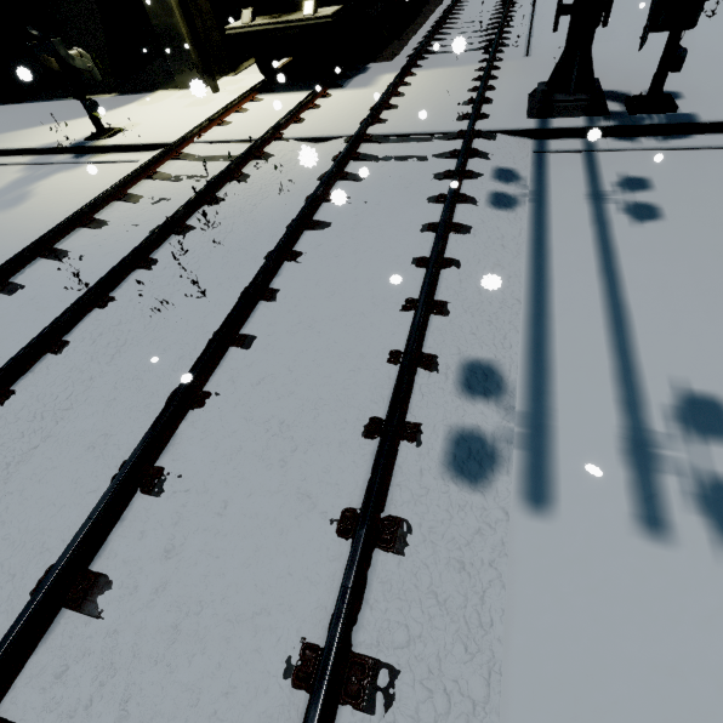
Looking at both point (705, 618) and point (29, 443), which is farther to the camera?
point (29, 443)

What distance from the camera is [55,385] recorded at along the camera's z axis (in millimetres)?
4502

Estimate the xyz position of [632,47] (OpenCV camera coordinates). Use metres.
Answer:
(6.36, -7.34, 8.95)

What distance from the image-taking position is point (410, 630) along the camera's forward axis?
2.43 m

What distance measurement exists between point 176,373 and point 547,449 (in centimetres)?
372

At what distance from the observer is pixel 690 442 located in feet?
10.0

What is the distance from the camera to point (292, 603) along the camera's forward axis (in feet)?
8.53

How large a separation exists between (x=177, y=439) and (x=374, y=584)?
2.21 meters

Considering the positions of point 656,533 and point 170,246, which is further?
point 170,246

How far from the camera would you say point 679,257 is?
448 centimetres

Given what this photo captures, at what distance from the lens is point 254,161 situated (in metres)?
7.77

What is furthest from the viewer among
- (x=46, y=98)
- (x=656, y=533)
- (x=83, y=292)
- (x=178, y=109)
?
(x=46, y=98)

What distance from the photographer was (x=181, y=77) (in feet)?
39.9

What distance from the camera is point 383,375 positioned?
12.3 ft

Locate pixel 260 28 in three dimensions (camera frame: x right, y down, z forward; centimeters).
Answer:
(-248, -819, 964)

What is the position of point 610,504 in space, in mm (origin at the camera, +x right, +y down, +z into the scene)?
(1872, 1069, 2859)

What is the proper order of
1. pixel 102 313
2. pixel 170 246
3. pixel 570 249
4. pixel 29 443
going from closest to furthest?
1. pixel 29 443
2. pixel 570 249
3. pixel 102 313
4. pixel 170 246

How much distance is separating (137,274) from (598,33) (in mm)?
13967

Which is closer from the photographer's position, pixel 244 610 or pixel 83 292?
pixel 244 610

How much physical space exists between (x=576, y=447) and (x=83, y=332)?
570cm

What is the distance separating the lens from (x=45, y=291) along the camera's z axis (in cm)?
583

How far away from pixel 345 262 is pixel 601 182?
164 inches

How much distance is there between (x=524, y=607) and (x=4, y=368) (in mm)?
5653
